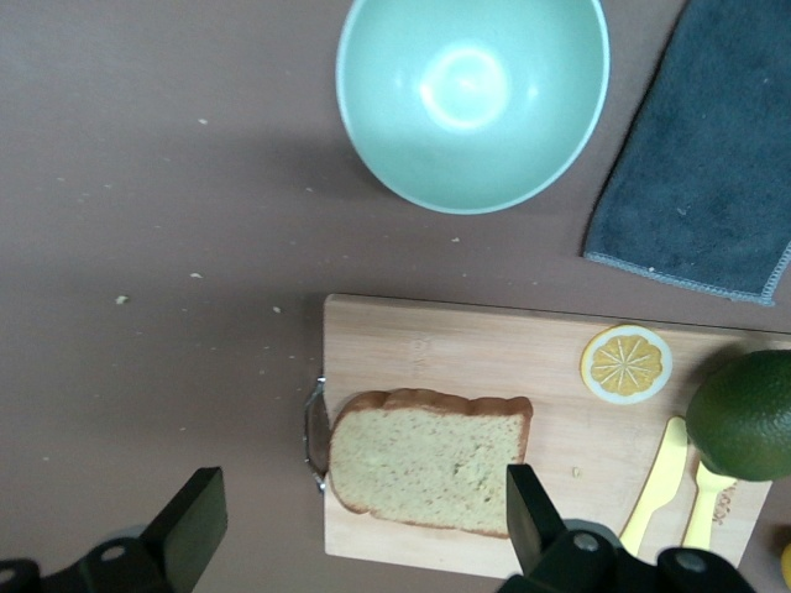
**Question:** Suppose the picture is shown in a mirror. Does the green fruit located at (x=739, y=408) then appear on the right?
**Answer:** no

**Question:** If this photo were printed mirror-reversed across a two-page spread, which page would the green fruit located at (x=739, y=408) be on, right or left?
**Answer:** left

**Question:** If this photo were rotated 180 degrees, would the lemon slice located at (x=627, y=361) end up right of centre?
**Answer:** no

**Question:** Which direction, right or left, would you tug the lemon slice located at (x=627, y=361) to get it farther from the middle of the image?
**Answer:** right

